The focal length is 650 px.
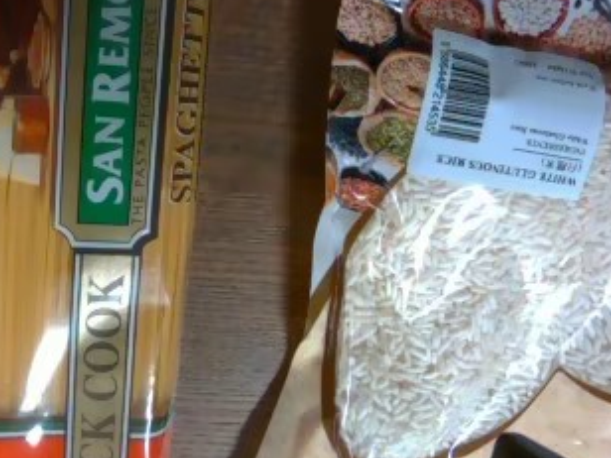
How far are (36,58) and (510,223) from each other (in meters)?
0.137

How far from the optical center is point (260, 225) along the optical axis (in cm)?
19.9

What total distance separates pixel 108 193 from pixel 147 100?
0.98 inches

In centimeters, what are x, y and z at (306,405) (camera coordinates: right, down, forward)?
(-0.1, 5.5, 20.5)

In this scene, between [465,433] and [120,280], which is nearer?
[120,280]

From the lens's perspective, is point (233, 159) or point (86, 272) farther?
point (233, 159)

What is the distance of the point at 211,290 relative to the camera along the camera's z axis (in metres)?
0.199

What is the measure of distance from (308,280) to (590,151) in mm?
85

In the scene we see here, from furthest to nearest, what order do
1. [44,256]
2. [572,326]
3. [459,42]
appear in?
[572,326] > [459,42] > [44,256]

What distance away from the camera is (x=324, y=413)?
0.203 meters

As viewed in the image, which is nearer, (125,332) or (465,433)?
(125,332)

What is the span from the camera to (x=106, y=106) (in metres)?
0.150

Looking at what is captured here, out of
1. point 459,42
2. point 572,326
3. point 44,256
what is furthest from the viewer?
point 572,326

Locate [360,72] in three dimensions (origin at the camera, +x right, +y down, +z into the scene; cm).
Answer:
(1.4, -4.3, 18.2)

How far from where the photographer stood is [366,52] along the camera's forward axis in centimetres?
18.0

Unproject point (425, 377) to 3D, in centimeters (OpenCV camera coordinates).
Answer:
(3.5, 4.5, 20.8)

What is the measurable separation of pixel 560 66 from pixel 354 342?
3.76 inches

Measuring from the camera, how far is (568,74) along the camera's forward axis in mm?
192

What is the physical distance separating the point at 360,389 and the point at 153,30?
0.121 m

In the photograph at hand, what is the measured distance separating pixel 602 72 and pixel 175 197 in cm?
12.3

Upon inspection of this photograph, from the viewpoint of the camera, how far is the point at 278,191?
7.81 inches

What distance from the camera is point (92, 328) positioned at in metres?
0.161

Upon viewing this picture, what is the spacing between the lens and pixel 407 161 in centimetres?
18.6
